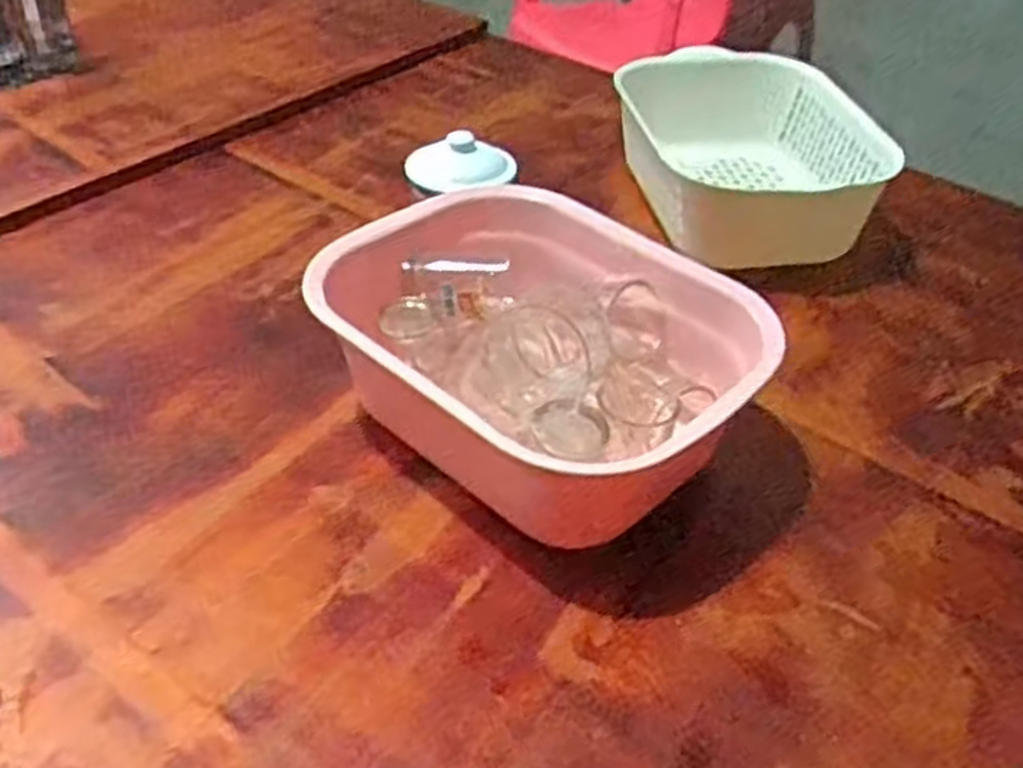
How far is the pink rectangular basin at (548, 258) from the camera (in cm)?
66.6
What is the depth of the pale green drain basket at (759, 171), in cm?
92.3
